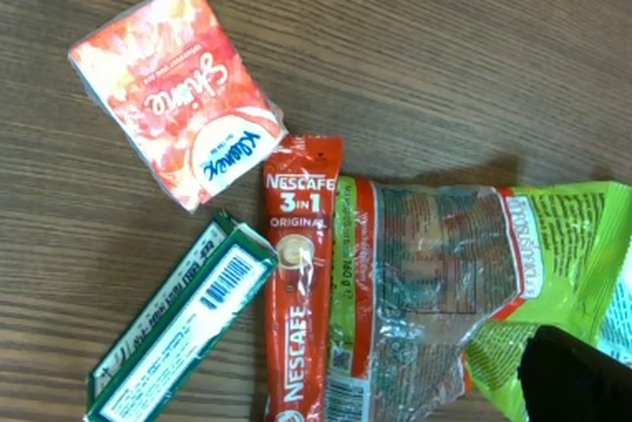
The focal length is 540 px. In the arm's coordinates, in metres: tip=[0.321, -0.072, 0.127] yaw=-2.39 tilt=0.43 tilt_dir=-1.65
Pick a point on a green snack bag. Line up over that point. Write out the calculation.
Green snack bag: at (573, 221)
Spot straight below the gripper: (147, 191)
Offset right in the image ≈ 0.197 m
Offset up in the image ≈ -0.020 m
Image right, in the arm's axes = (cos(yaw), sin(yaw)) = (cos(-2.39), sin(-2.39)) = (-0.731, -0.683)
Image up, in the arm's axes = (-sin(yaw), cos(yaw)) = (0.683, -0.731)
Move = offset right * image right + offset up * image up = 0.197 * (-0.731, -0.683) + (-0.020) * (0.683, -0.731) = (-0.158, -0.120) m
Goal = tip + move = (0.321, -0.072) + (-0.158, -0.120) = (0.163, -0.192) m
Distance to move = sqrt((-0.158)^2 + (-0.120)^2) = 0.198 m
Already lined up (within 0.02 m)? 0.198 >= 0.02, so no
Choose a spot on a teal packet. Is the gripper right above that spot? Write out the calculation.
Teal packet: at (218, 278)
Spot straight below the gripper: (147, 191)
Offset right in the image ≈ 0.022 m
Offset up in the image ≈ -0.029 m
Image right, in the arm's axes = (cos(yaw), sin(yaw)) = (cos(-2.39), sin(-2.39)) = (-0.731, -0.683)
Image up, in the arm's axes = (-sin(yaw), cos(yaw)) = (0.683, -0.731)
Move = offset right * image right + offset up * image up = 0.022 * (-0.731, -0.683) + (-0.029) * (0.683, -0.731) = (-0.036, 0.006) m
Goal = tip + move = (0.321, -0.072) + (-0.036, 0.006) = (0.285, -0.066) m
Distance to move = sqrt((-0.036)^2 + 0.006^2) = 0.036 m
Lined up (within 0.02 m)? 0.036 >= 0.02, so no
